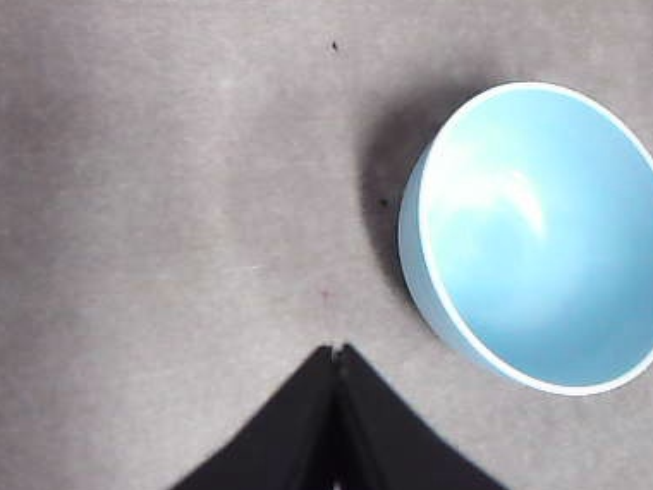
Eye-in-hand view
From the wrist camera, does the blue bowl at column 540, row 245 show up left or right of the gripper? Right
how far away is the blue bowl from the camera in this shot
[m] About 0.346 m
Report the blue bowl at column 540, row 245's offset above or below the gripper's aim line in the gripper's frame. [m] 0.064 m down
